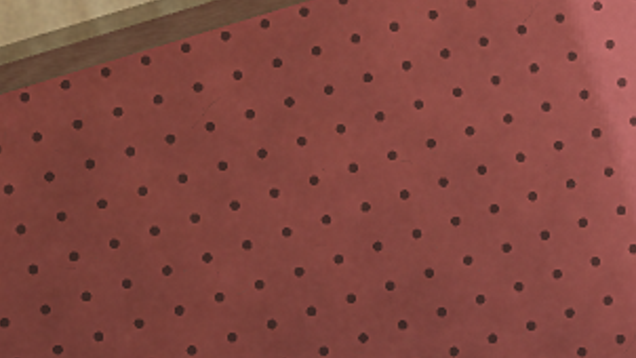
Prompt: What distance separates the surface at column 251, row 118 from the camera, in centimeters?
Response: 75.3 centimeters

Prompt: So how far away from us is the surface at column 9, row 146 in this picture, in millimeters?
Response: 757 millimeters

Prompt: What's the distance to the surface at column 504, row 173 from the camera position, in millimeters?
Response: 752 millimeters

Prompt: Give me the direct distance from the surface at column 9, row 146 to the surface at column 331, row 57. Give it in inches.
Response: 9.6 inches

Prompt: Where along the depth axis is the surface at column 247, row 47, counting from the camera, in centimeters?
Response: 75.2 centimeters

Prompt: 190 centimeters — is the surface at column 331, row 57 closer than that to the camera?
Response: yes

